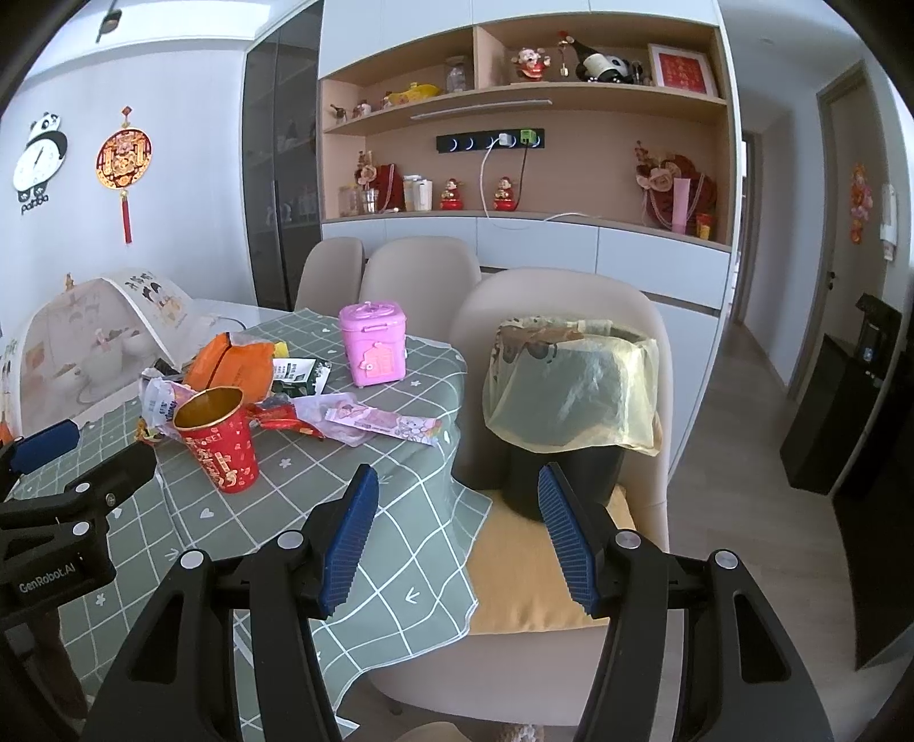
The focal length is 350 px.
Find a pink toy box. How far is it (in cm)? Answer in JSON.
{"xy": [372, 328], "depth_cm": 40.4}
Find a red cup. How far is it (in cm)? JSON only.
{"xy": [227, 426], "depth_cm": 24.7}
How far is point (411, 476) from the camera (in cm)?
30.8
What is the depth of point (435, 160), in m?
1.363
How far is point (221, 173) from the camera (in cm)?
157.4
